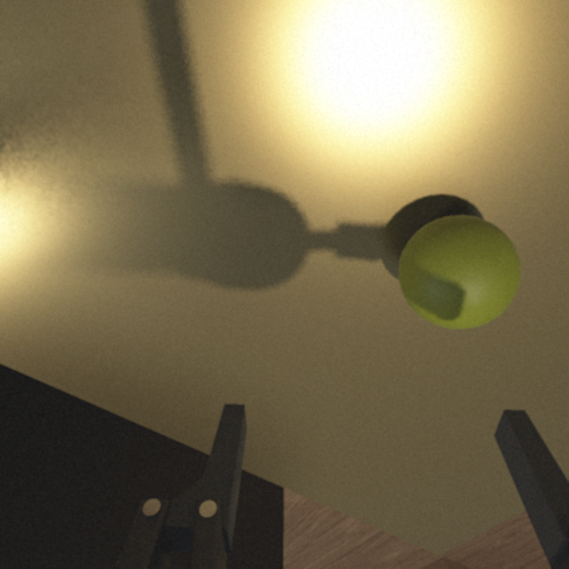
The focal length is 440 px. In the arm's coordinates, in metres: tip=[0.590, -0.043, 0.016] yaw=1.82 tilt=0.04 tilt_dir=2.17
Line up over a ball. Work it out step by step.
Ball: pixel (459, 271)
Where the gripper would land: (337, 255)
Gap right in the image ≈ 0.047 m
Gap up in the image ≈ 0.020 m, after correcting for the viewing angle (in raw pixels, the point is below the landing spot)
Image right, in the arm's axes = (cos(yaw), sin(yaw)) = (cos(1.82), sin(1.82)) = (-0.247, 0.969)
Image up, in the arm's axes = (-sin(yaw), cos(yaw)) = (-0.969, -0.247)
Move = gap right × image right + gap up × image up = 0.047 × (-0.247, 0.969) + 0.020 × (-0.969, -0.247) = (-0.031, 0.041) m
Goal = tip + move = (0.590, -0.043) + (-0.031, 0.041) = (0.559, -0.002) m
Length of the move = √((-0.031)² + 0.041²) = 0.051 m
Lined up before moving (within 0.02 m)? 0.051 ≥ 0.02, so no
